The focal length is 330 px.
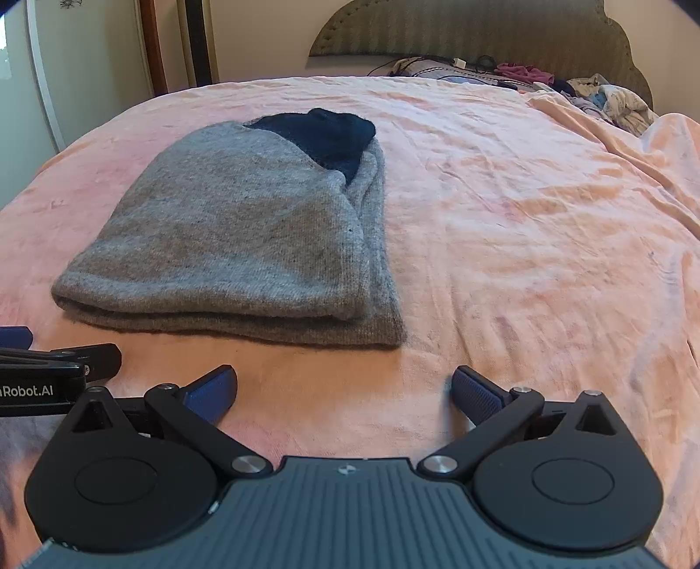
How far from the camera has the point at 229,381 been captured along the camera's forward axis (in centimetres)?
12.6

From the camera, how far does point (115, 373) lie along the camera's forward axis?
0.440 feet

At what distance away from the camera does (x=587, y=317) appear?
0.159 metres

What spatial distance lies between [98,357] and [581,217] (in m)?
0.360

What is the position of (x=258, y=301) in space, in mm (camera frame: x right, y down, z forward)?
(-38, 3, 140)

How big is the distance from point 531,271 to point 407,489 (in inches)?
7.13

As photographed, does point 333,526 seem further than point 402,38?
No

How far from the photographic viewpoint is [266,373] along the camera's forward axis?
5.60 inches

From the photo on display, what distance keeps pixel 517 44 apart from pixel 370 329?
1.700 m

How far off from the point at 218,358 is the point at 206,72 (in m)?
1.359

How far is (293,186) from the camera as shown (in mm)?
203

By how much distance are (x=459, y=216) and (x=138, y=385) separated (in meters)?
0.233

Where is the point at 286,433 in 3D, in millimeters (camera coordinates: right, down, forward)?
(-24, 57, 123)

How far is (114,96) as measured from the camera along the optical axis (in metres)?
0.897

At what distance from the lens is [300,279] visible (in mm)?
151

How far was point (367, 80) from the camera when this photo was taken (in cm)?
61.1

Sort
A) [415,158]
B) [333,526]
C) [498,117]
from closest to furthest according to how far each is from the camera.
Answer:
[333,526] → [415,158] → [498,117]

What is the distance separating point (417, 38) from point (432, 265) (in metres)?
1.447

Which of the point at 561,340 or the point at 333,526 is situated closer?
the point at 333,526

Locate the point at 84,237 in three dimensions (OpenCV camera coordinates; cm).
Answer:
(-23.9, -5.2, 22.5)

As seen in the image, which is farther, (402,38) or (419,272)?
(402,38)

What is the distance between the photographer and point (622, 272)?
18.4 centimetres

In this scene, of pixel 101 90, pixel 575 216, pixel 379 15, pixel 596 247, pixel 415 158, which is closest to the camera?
pixel 596 247
